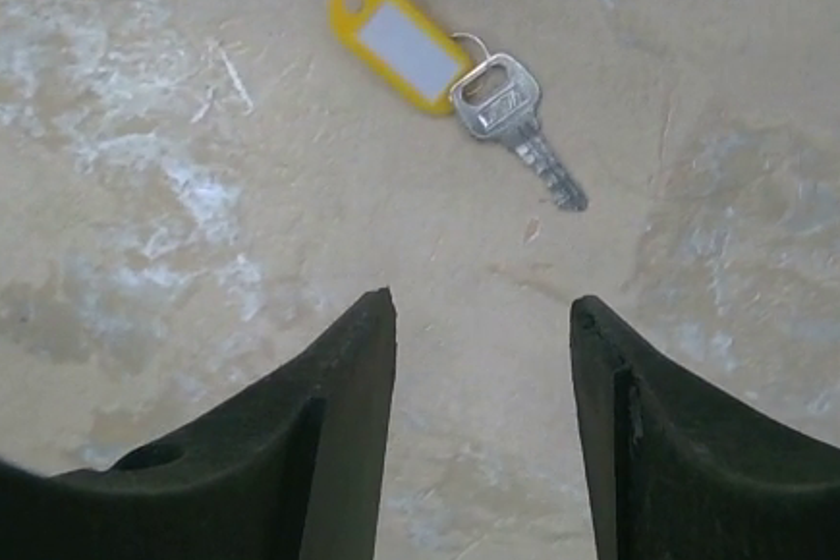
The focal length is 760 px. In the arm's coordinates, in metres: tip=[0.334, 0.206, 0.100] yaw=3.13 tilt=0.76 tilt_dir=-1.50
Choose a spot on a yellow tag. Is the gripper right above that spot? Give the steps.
Yellow tag: at (416, 58)
Where the gripper would land: (493, 236)
Error right in the image ~ -0.022 m
Error up in the image ~ 0.054 m
Image right, in the arm's axes = (cos(yaw), sin(yaw)) = (cos(3.13), sin(3.13)) = (-1.000, 0.012)
Image up, in the arm's axes = (-sin(yaw), cos(yaw)) = (-0.012, -1.000)
Move = error right * image right + error up * image up = -0.022 * (-1.000, 0.012) + 0.054 * (-0.012, -1.000) = (0.021, -0.054) m
Goal = tip + move = (0.334, 0.206) + (0.021, -0.054) = (0.355, 0.152) m
Length of the move = sqrt(0.021**2 + (-0.054)**2) = 0.058 m
Lined up (within 0.02 m)? 0.058 >= 0.02, so no
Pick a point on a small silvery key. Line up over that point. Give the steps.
Small silvery key: at (493, 99)
Where the gripper would land: (493, 236)
Error right in the image ~ 0.001 m
Error up in the image ~ 0.042 m
Image right, in the arm's axes = (cos(yaw), sin(yaw)) = (cos(3.13), sin(3.13)) = (-1.000, 0.012)
Image up, in the arm's axes = (-sin(yaw), cos(yaw)) = (-0.012, -1.000)
Move = error right * image right + error up * image up = 0.001 * (-1.000, 0.012) + 0.042 * (-0.012, -1.000) = (-0.002, -0.042) m
Goal = tip + move = (0.334, 0.206) + (-0.002, -0.042) = (0.332, 0.164) m
Length of the move = sqrt((-0.002)**2 + (-0.042)**2) = 0.042 m
Lined up to begin with (within 0.02 m)? 0.042 >= 0.02, so no
